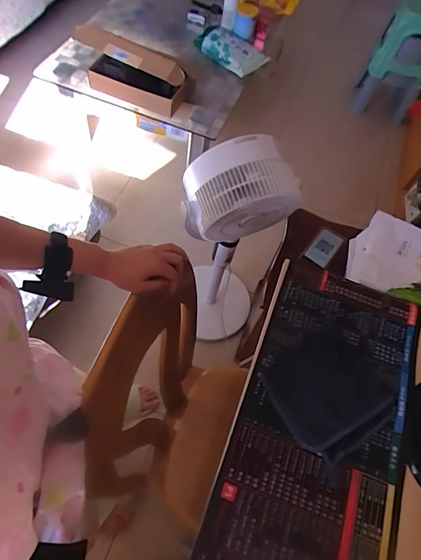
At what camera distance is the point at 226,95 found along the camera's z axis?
1.65m

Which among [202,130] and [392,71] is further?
[392,71]

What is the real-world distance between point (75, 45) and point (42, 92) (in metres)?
0.29

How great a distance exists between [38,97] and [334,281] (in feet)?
5.05

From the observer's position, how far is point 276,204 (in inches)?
35.99

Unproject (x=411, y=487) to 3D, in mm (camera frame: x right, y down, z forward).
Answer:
(335, 346, 652)

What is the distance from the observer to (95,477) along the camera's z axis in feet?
1.87

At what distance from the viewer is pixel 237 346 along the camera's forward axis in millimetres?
1420

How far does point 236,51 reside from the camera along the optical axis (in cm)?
151.5

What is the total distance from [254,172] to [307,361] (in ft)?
1.39

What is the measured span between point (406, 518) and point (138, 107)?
1.41 m

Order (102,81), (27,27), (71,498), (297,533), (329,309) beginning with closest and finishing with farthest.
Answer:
(71,498)
(297,533)
(329,309)
(102,81)
(27,27)

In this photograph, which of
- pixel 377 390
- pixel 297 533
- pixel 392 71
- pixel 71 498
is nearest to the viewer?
pixel 71 498

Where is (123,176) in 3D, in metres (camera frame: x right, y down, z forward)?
(-0.397, -0.475, 1.797)

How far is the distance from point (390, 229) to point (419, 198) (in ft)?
2.90

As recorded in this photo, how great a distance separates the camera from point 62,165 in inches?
72.71

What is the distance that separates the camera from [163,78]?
1260 millimetres

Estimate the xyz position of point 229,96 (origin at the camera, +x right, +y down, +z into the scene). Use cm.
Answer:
(7.9, -77.3, 164.3)

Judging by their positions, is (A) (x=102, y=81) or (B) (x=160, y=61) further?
(A) (x=102, y=81)

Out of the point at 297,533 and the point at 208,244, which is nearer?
the point at 297,533

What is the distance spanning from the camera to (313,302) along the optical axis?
804mm

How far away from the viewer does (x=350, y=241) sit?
1.01 m

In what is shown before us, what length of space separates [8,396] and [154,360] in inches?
41.33
